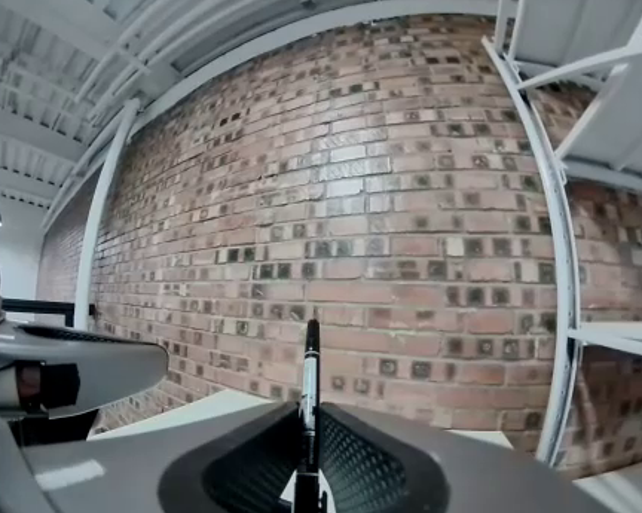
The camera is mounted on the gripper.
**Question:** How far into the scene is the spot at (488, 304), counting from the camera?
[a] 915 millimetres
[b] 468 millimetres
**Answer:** b

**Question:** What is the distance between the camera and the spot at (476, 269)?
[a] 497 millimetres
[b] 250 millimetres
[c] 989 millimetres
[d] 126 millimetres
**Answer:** a

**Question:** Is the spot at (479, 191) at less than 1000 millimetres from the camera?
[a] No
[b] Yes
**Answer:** b

